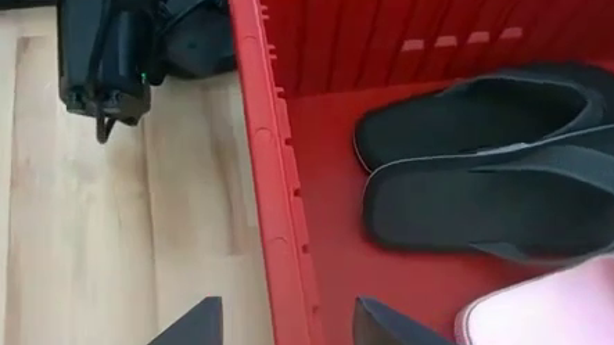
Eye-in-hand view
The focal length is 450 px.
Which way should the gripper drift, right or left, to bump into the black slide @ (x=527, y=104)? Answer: Right
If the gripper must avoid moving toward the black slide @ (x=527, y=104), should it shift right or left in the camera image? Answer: Left
